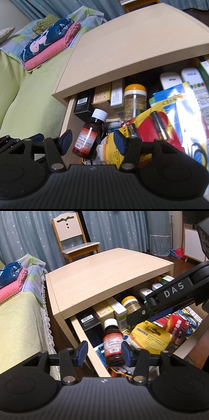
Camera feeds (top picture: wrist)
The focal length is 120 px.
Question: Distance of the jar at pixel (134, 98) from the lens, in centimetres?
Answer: 20.8 centimetres

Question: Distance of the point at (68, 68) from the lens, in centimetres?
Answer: 29.9 centimetres

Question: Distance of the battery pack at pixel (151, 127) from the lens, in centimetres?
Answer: 17.3 centimetres

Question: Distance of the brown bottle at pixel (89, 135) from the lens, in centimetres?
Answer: 21.3 centimetres

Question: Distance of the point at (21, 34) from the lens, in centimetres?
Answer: 84.2 centimetres

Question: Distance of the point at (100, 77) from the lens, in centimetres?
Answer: 21.2 centimetres

